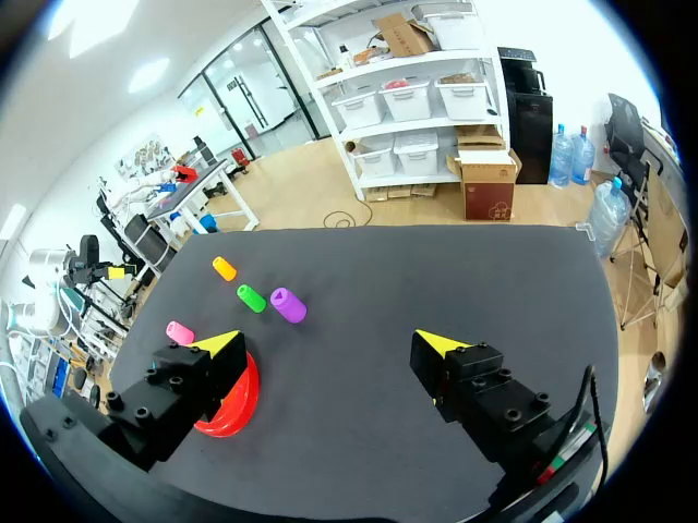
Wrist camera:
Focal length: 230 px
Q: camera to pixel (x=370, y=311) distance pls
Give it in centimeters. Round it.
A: 32 centimeters
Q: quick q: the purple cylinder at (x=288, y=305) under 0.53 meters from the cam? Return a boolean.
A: true
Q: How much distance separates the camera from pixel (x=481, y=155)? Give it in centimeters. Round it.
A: 105 centimeters
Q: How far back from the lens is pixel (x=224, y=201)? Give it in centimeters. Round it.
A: 317 centimeters
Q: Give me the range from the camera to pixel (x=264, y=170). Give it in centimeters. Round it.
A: 345 centimeters
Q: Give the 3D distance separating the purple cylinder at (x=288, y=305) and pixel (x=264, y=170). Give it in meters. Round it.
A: 3.61 meters
